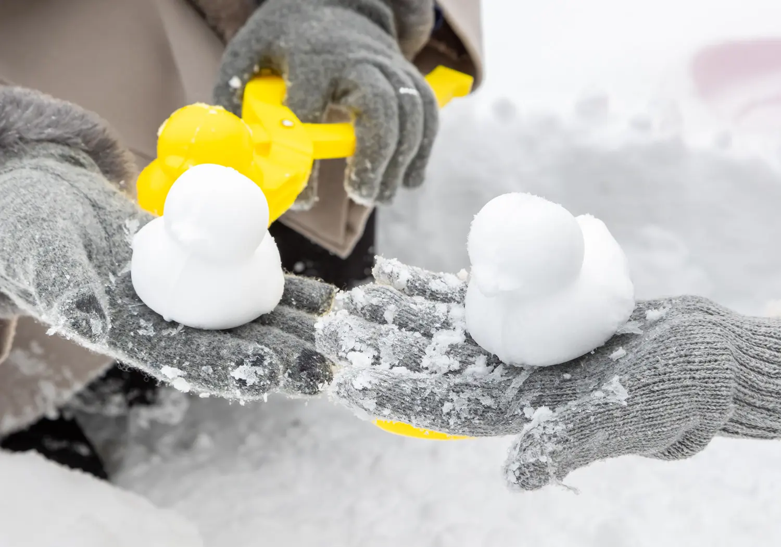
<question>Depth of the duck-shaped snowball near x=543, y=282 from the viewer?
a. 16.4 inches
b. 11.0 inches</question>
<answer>a</answer>
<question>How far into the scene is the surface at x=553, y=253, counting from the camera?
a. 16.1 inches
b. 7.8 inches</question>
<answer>a</answer>
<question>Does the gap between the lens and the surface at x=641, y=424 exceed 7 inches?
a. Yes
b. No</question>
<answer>a</answer>
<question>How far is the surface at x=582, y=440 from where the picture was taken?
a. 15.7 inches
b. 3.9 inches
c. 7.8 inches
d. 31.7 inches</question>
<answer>a</answer>
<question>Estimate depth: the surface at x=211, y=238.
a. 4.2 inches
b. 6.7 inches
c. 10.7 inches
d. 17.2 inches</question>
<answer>d</answer>
